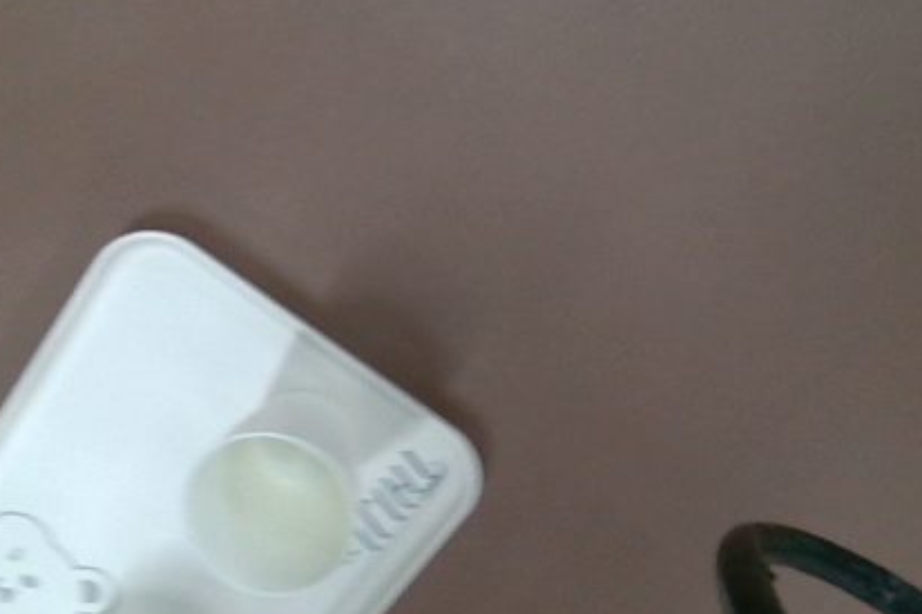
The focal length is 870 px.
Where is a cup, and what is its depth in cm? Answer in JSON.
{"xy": [275, 501], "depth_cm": 38.7}
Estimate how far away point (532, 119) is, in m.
0.395
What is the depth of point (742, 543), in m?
0.158
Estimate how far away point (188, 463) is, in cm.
44.8
